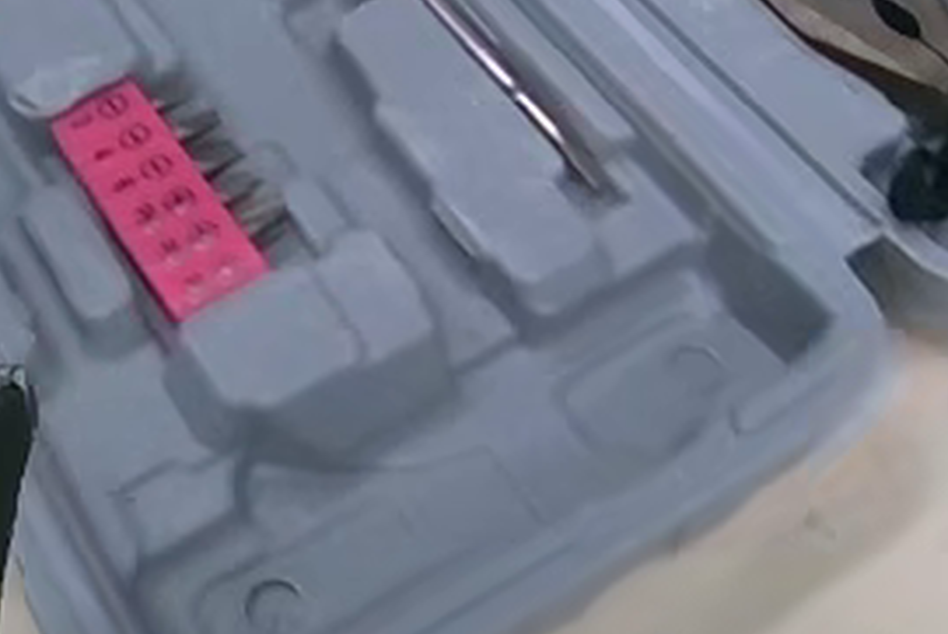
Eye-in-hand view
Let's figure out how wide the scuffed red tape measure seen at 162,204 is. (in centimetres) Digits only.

1.5

